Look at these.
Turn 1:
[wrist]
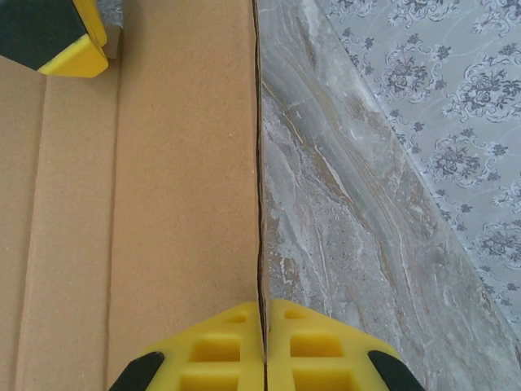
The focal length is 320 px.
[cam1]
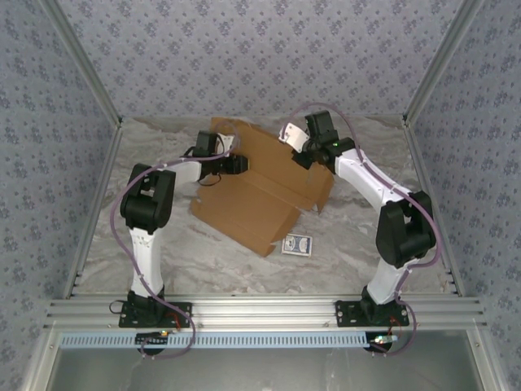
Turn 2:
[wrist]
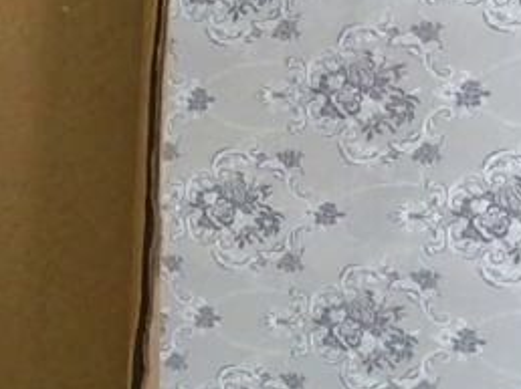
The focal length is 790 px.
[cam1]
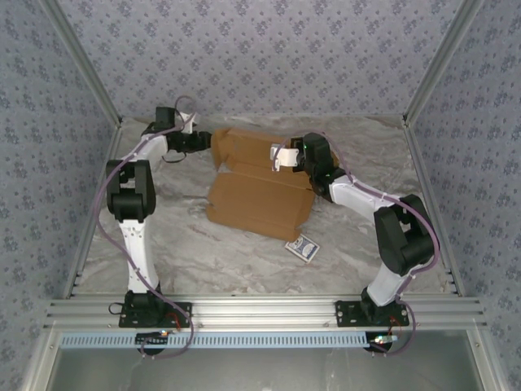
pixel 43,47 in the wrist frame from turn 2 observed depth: 13 cm
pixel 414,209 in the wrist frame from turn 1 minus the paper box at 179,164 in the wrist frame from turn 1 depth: 20 cm
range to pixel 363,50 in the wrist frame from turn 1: 38 cm
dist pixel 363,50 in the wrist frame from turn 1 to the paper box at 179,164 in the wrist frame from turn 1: 32 cm
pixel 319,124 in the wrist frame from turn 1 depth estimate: 34 cm
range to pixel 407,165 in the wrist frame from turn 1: 38 cm
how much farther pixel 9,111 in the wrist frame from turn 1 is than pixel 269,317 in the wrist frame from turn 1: 13 cm
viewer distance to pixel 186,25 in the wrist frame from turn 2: 40 cm
